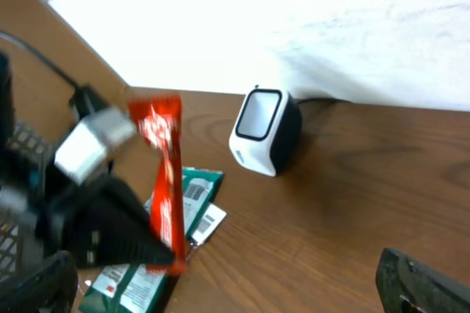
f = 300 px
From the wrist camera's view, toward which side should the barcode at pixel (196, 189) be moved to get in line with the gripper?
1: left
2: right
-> 2
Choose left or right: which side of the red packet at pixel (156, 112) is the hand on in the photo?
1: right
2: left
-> 1
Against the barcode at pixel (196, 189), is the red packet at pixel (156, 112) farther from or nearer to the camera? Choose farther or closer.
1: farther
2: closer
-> 2
